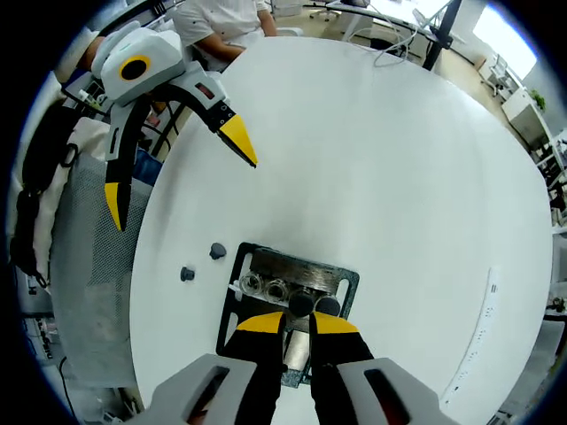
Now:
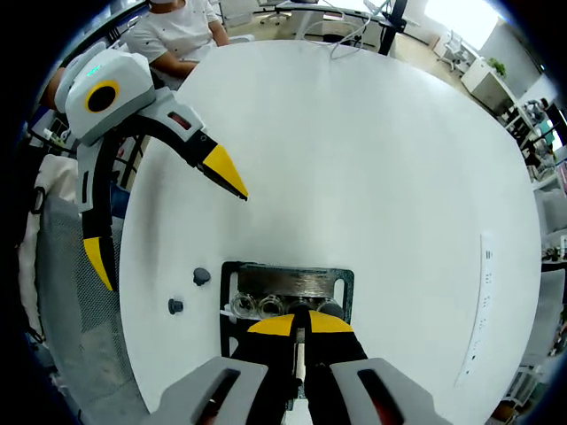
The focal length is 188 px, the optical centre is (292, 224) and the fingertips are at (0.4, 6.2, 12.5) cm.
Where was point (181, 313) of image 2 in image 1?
[191, 281]
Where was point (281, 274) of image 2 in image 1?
[292, 263]
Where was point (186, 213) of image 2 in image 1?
[212, 190]
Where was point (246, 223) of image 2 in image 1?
[266, 208]
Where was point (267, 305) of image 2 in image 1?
[273, 287]
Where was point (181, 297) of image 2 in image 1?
[194, 267]
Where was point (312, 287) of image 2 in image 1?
[317, 280]
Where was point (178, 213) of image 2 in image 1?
[204, 189]
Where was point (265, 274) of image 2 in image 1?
[277, 259]
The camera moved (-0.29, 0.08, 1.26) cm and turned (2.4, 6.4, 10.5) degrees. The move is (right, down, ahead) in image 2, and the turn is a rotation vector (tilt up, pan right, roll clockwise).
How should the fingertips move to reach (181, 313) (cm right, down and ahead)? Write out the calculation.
Match in image 1: (191, 281)
Lens distortion: too large to triangulate
Depth by eye ≈ 17.6 cm
Right of the camera ≈ -13.2 cm
Down from the camera ≈ 10.5 cm
Offset = (right, down, depth) - fingertips = (-13.2, 10.5, 17.6) - (0.4, 6.2, 12.5) = (-13.6, 4.3, 5.1) cm
Between the fingers? no
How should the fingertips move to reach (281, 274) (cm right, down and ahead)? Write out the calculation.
Match in image 1: (292, 263)
Lens distortion: small
Corrected for the turn = (292, 263) rotated by (-2.4, -6.4, -10.5) degrees = (279, 273)
Parallax in x = 279 - 281 = -2 px, too small to triangulate
Depth by eye ≈ 14.7 cm
Right of the camera = (x - centre x) · depth / focal length = (281 - 292) · 14.7 / 188 = -0.9 cm
Down from the camera = (y - centre y) · depth / focal length = (274 - 224) · 14.7 / 188 = 3.9 cm
Offset = (right, down, depth) - fingertips = (-0.9, 3.9, 14.7) - (0.4, 6.2, 12.5) = (-1.3, -2.3, 2.2) cm
Between the fingers? no
